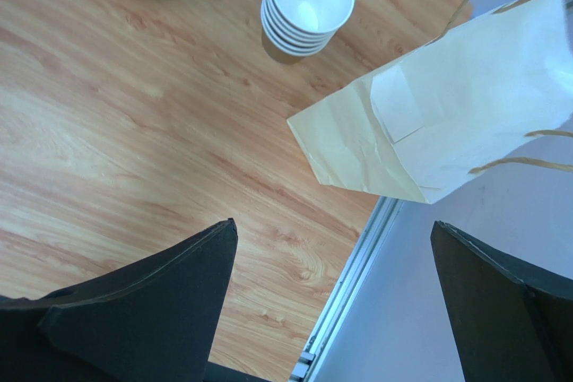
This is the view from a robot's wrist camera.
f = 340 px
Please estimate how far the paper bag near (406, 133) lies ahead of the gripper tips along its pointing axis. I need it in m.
0.114 meters from the fingertips.

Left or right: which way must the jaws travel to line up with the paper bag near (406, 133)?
Right, as far as I can tell.

